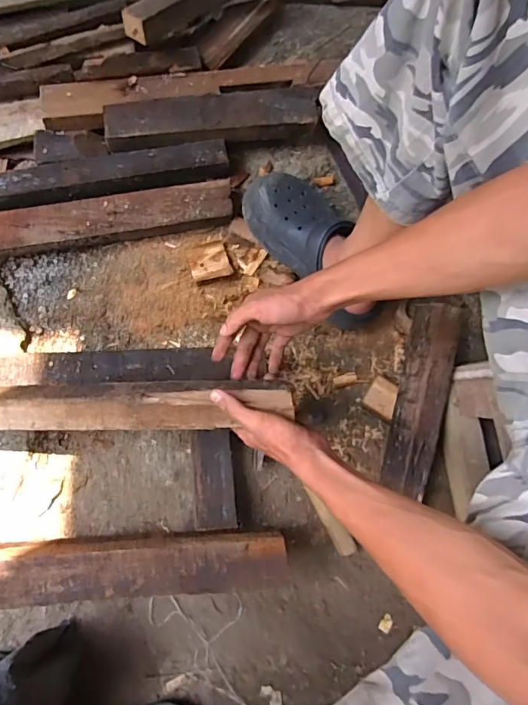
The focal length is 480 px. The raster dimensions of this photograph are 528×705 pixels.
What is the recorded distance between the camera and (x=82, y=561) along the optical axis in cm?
57.9

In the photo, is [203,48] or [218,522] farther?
[203,48]

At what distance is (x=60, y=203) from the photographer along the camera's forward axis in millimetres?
705

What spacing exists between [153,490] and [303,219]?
1.526 feet

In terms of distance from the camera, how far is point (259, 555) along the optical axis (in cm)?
62.7

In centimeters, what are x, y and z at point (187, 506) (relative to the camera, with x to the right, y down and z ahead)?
(-12.3, 23.2, 72.0)

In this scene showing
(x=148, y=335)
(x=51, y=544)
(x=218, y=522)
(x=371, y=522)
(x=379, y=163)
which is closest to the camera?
(x=371, y=522)

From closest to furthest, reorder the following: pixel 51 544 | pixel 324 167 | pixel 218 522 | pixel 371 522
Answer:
1. pixel 371 522
2. pixel 51 544
3. pixel 218 522
4. pixel 324 167

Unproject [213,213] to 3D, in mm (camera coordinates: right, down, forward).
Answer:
(-87, -217, 742)

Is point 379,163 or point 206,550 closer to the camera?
point 379,163

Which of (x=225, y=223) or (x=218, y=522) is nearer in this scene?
(x=218, y=522)

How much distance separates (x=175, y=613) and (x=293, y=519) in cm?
22.1

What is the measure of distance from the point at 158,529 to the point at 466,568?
46.6cm

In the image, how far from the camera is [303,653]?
72.6cm

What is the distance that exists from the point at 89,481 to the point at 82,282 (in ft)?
1.05

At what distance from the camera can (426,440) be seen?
0.73 metres

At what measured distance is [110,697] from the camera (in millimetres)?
647

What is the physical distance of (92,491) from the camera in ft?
2.30

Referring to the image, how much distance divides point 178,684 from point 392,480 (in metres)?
0.42

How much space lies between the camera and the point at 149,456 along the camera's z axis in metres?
0.72

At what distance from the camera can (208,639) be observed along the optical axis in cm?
69.6

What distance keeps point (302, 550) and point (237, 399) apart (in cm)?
34.6

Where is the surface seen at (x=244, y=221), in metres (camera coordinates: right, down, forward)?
(-0.040, -0.207, 0.758)
